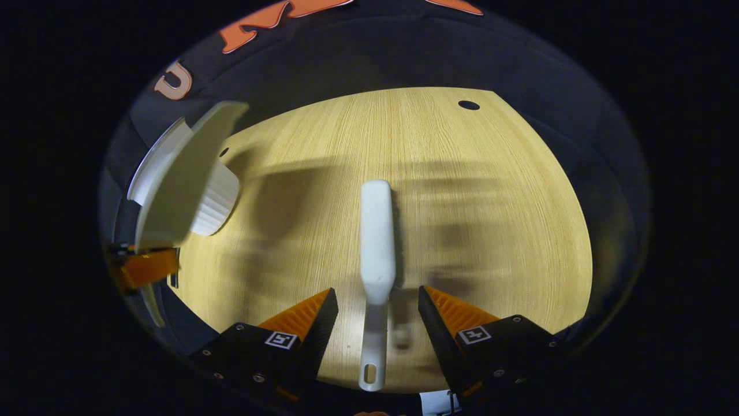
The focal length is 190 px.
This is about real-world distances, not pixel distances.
Distance from pixel (398, 311) to pixel (348, 307)?
=> They're about 4.6 centimetres apart.
Distance from pixel (328, 187) to pixel (428, 348)?
=> They're about 22.4 centimetres apart.
Distance from pixel (447, 223) to pixel (304, 197)?
=> They're about 17.1 centimetres apart.
Of pixel (304, 197) and pixel (348, 307), is the latter farther from the camera? Reply YES or NO.
=> NO
When you look at this photo, can you tell me which of the two, pixel (355, 263) or pixel (328, 187), is positioned farther away from the camera that took it?
=> That would be pixel (328, 187).
distance camera pixel (398, 311)
=> It's 13.8 centimetres away.
What's the z-distance of pixel (428, 348) from the camera?
=> About 11.2 centimetres from the camera.
how far away is pixel (447, 223) from the camera in this shot
=> 16.4 centimetres or so.
